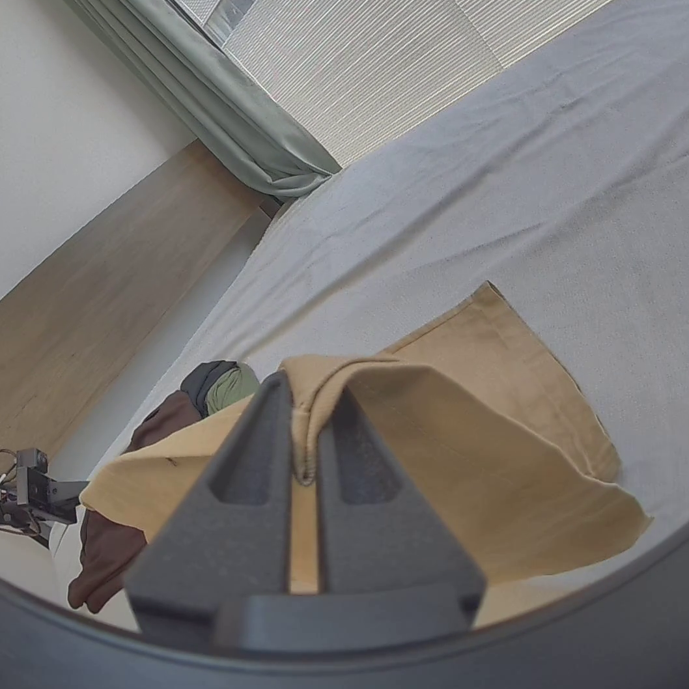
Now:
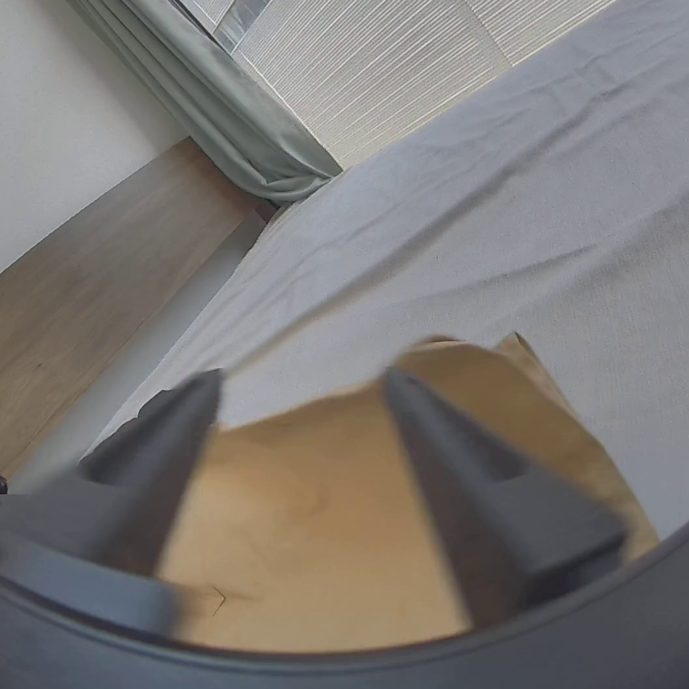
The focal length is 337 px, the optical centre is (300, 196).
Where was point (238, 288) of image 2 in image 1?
[254, 276]
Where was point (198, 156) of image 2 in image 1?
[206, 157]
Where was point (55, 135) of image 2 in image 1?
[72, 141]
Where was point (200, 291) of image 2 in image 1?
[215, 281]
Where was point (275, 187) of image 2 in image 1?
[280, 185]
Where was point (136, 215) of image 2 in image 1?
[153, 213]
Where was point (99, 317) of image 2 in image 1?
[125, 308]
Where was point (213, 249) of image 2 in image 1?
[225, 243]
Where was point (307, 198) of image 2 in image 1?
[310, 194]
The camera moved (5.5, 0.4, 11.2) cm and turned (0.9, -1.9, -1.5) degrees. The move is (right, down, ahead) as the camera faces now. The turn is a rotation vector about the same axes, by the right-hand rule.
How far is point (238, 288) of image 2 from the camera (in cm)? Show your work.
Same point in image 1: (254, 276)
Lens distortion: small
Without the rotation = (254, 276) rotated by (-0.9, 1.9, 1.5) degrees = (263, 280)
Shift in x = 263 − 238 = 25 px
Pixels from centre = 263 − 300 = -37 px
Depth = (focal length × move right − pixels from centre × move ahead) ÷ shift = (337 × 5.5 − (-37) × 11.2) ÷ 25 = (1853.5 − (-414.4)) ÷ 25 = 2267.9 ÷ 25 = 90.7 cm
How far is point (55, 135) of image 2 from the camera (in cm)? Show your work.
Same point in image 1: (72, 141)
Lens distortion: too large to triangulate
Depth ≈ 100.9 cm
